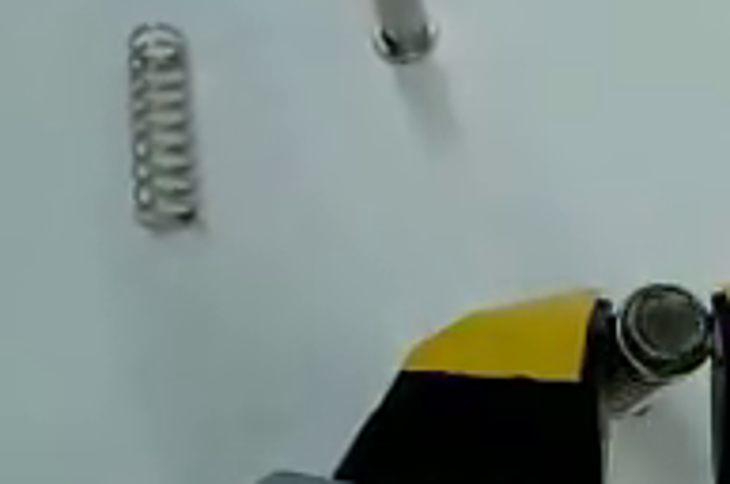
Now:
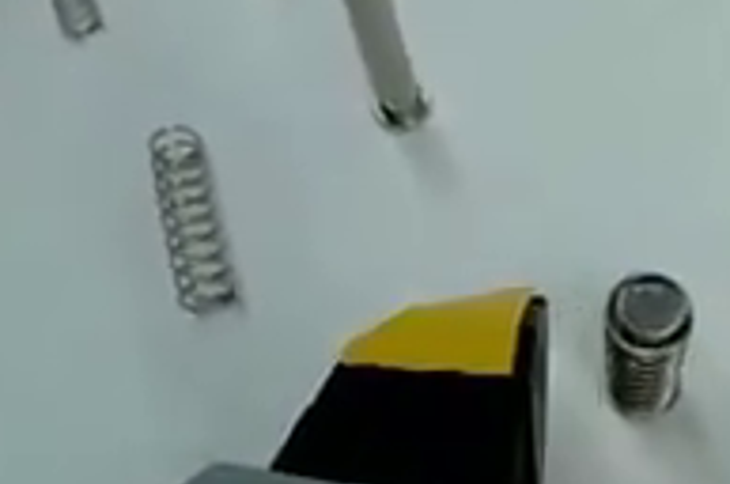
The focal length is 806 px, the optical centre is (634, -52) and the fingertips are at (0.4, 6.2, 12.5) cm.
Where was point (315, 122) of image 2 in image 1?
[310, 40]
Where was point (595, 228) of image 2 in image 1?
[594, 198]
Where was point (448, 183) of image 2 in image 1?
[444, 124]
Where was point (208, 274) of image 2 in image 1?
[171, 190]
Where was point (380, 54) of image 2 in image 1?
out of view
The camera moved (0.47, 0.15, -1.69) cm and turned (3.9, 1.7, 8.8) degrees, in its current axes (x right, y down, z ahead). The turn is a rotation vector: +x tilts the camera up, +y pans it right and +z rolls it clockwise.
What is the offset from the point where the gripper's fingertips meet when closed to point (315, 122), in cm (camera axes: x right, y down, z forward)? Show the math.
In image 1: (310, 40)
Lens distortion: too large to triangulate
Estimated depth ≈ 21.1 cm
Right of the camera ≈ -9.0 cm
Down from the camera ≈ 4.9 cm
From the fingertips = (right, down, depth) − fingertips = (-9.0, 4.9, 21.1) − (0.4, 6.2, 12.5) = (-9.4, -1.3, 8.6) cm
Is that point where the fingertips would close? no
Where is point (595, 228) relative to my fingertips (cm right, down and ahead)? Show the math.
In image 1: (594, 198)
Lens distortion: too large to triangulate
Estimated depth ≈ 19.3 cm
Right of the camera ≈ -1.0 cm
Down from the camera ≈ 7.0 cm
From the fingertips = (right, down, depth) − fingertips = (-1.0, 7.0, 19.3) − (0.4, 6.2, 12.5) = (-1.4, 0.8, 6.8) cm
Is that point where the fingertips would close? no
